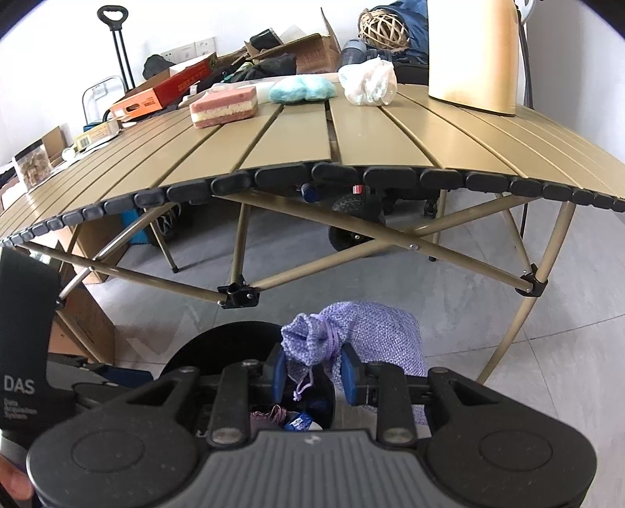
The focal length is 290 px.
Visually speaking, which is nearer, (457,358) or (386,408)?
(386,408)

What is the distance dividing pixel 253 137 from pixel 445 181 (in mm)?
158

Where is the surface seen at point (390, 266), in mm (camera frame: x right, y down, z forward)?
(221, -45, 830)

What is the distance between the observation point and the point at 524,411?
5.5cm

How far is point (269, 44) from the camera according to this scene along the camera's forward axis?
762mm

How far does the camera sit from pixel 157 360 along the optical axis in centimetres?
65.7

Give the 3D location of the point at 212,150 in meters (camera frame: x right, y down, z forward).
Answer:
(-0.082, -0.105, 0.207)

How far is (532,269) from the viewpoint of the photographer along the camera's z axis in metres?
0.33

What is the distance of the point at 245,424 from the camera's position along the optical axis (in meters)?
0.06

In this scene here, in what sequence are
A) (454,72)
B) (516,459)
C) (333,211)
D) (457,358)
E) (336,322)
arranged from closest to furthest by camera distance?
1. (516,459)
2. (336,322)
3. (333,211)
4. (454,72)
5. (457,358)

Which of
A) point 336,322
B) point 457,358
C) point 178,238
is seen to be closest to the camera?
point 336,322

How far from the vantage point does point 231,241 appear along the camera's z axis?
100.0 centimetres

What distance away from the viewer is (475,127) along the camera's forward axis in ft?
0.74

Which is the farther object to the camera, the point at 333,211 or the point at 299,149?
the point at 333,211

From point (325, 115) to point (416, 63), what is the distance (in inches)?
29.84

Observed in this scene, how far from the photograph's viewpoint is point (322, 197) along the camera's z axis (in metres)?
1.16

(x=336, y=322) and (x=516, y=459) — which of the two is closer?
(x=516, y=459)

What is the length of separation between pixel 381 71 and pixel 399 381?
0.31 metres

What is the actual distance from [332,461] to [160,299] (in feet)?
2.98

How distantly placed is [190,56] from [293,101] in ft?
3.38

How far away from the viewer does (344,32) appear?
827 mm

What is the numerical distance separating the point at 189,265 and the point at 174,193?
2.748 feet

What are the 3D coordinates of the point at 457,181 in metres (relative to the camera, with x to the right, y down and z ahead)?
(0.083, -0.058, 0.146)
